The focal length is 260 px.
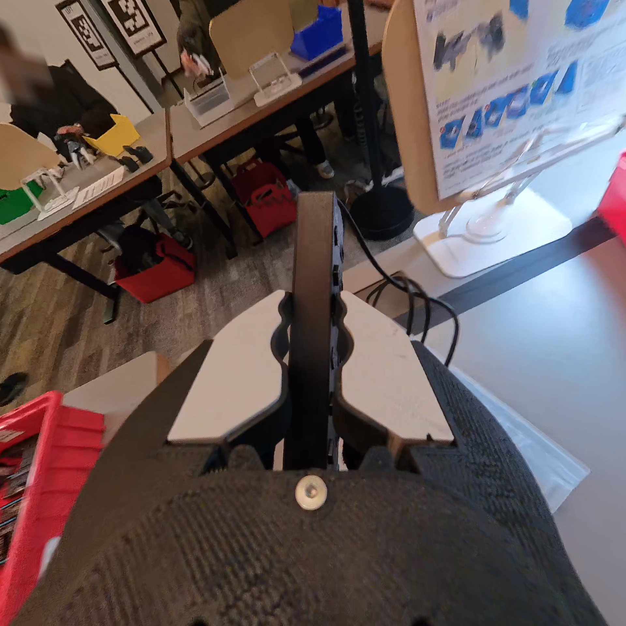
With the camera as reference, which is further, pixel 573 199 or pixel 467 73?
pixel 573 199

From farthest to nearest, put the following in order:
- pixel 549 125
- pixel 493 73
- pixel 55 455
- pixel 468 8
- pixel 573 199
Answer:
pixel 573 199 > pixel 55 455 > pixel 549 125 > pixel 493 73 > pixel 468 8

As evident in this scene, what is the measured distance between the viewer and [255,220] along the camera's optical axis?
5.605ft

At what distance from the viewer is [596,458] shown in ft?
1.029

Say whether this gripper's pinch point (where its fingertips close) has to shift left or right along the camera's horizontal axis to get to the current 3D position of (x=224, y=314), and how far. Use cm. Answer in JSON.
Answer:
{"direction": "left", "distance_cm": 54.1}

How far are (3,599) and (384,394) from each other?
1.684 feet

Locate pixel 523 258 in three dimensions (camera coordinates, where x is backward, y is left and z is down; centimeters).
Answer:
(-46.3, -37.1, -9.7)

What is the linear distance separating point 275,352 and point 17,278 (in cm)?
419.9

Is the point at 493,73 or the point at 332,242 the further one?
the point at 493,73

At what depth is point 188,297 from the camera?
179.6cm

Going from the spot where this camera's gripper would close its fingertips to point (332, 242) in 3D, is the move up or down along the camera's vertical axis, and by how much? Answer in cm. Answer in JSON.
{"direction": "up", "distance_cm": 2.6}

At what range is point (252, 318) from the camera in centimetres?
10.4

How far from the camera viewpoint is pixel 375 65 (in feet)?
4.104

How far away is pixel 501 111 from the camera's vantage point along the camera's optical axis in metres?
0.322

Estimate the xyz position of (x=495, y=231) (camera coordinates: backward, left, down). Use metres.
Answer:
(-0.495, -0.343, -0.153)

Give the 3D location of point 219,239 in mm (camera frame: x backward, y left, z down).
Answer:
(-2023, 720, -566)

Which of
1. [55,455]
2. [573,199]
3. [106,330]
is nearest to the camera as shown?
[55,455]

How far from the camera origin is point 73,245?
2.797 meters

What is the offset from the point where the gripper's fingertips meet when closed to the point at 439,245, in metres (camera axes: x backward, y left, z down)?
(-0.380, -0.253, -0.127)

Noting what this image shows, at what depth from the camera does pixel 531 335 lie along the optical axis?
0.400 metres

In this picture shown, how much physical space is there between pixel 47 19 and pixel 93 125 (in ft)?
7.614

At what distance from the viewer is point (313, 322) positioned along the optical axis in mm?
126

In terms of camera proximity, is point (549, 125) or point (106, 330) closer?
point (549, 125)

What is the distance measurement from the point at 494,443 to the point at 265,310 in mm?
84

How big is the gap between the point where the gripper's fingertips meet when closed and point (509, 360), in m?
0.393

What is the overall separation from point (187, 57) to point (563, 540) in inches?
77.07

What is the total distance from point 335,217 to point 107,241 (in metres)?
3.258
